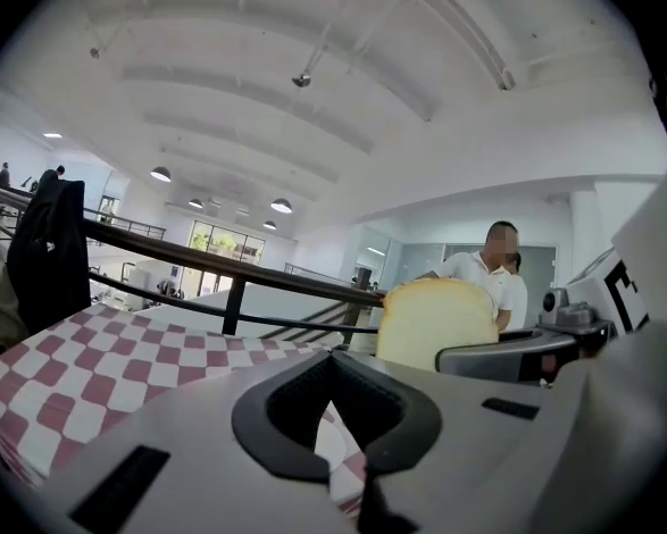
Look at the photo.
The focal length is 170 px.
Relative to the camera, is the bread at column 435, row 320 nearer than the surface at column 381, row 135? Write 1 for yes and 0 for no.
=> 1
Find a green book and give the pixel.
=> I can't see the green book here.
